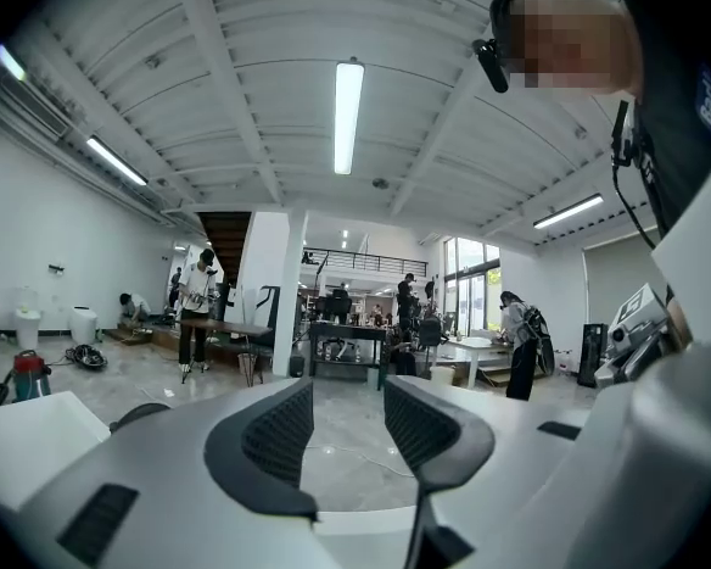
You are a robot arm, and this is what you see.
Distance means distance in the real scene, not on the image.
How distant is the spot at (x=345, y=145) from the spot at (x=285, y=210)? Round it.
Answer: 6 ft.
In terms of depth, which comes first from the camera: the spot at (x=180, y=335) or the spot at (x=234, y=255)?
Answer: The spot at (x=180, y=335).
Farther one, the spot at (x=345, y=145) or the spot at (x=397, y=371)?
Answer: The spot at (x=397, y=371).
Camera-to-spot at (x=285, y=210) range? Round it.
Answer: 10 ft.
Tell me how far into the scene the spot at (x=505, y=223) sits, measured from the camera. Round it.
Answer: 9 ft.
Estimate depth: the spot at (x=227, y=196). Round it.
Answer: 9 ft.
